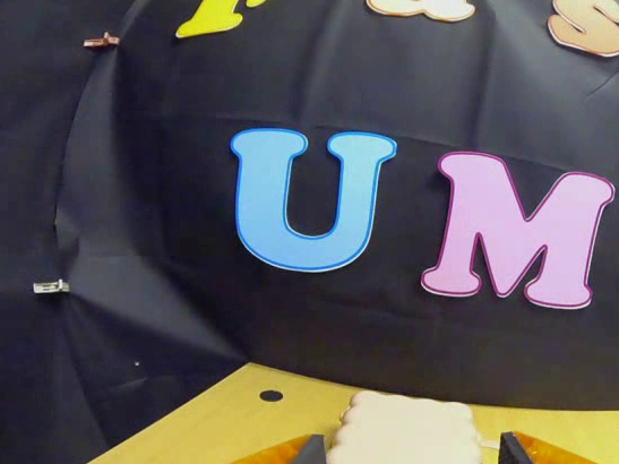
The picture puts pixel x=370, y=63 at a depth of six hundred thirty-two millimetres.
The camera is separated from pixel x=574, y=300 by five hundred forty-nine millimetres.
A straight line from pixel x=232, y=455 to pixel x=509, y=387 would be five hundred ninety-five millimetres long.
